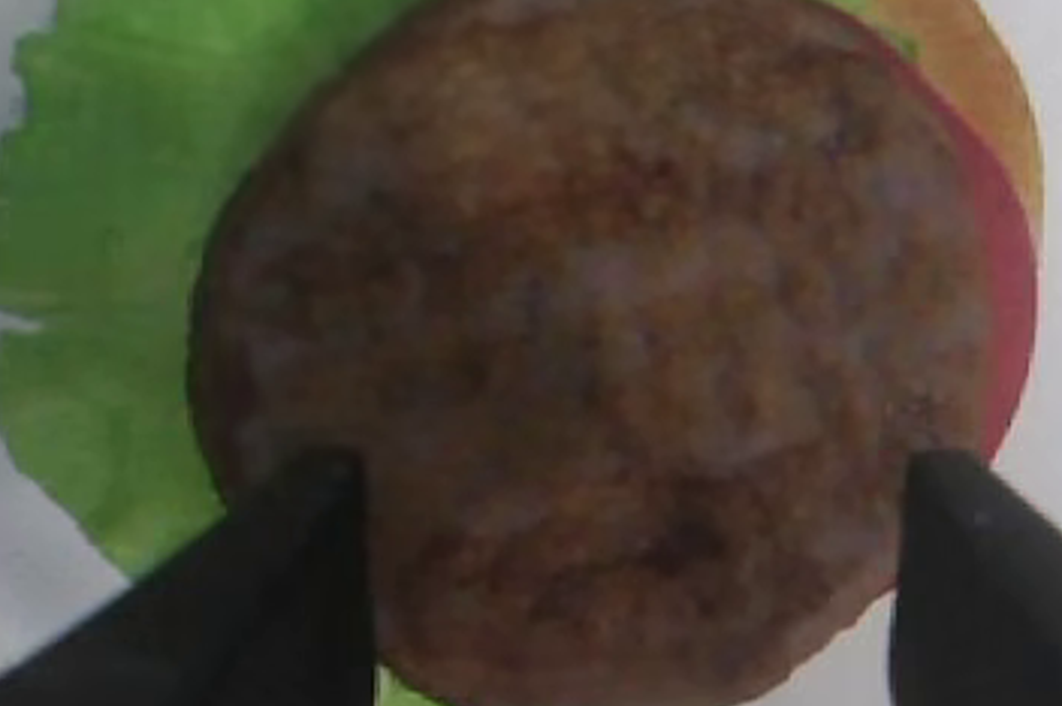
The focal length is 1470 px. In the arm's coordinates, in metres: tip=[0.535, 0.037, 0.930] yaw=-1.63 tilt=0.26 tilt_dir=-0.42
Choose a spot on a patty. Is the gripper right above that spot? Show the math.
Patty: pixel (613, 251)
Spot straight below the gripper: (603, 438)
Offset right in the image ~ 0.002 m
Offset up in the image ~ 0.021 m
Image right, in the arm's axes = (cos(yaw), sin(yaw)) = (cos(-1.63), sin(-1.63)) = (-0.059, -0.998)
Image up, in the arm's axes = (-sin(yaw), cos(yaw)) = (0.998, -0.059)
Move = offset right * image right + offset up * image up = 0.002 * (-0.059, -0.998) + 0.021 * (0.998, -0.059) = (0.021, -0.003) m
Target = tip + move = (0.535, 0.037) + (0.021, -0.003) = (0.556, 0.034) m
Length of the move = sqrt(0.021**2 + (-0.003)**2) = 0.021 m
Lined up (within 0.02 m)? 0.021 >= 0.02, so no
